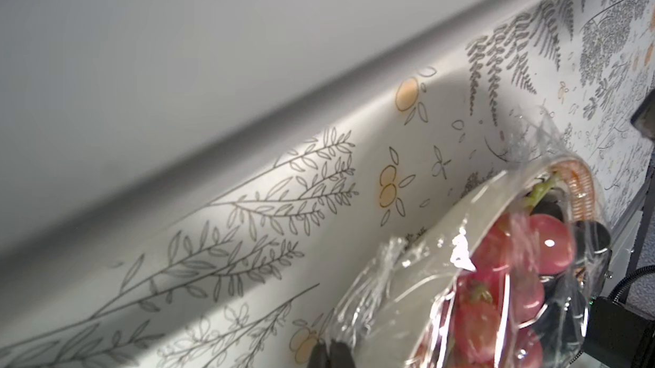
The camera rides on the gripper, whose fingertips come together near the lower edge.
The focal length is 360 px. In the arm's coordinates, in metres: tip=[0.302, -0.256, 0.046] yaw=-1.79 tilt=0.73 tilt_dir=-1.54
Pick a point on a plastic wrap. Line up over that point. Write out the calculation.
Plastic wrap: at (459, 320)
Spot straight below the gripper: (271, 302)
Offset right in the image ≈ 0.060 m
Offset up in the image ≈ -0.018 m
Image right, in the arm's axes = (cos(yaw), sin(yaw)) = (cos(-1.79), sin(-1.79)) = (-0.217, -0.976)
Image up, in the arm's axes = (-sin(yaw), cos(yaw)) = (0.976, -0.217)
Move = offset right * image right + offset up * image up = 0.060 * (-0.217, -0.976) + (-0.018) * (0.976, -0.217) = (-0.031, -0.055) m
Target = tip + move = (0.302, -0.256) + (-0.031, -0.055) = (0.271, -0.311) m
Length of the move = sqrt((-0.031)^2 + (-0.055)^2) = 0.063 m
Already lined up (within 0.02 m)? 0.063 >= 0.02, so no
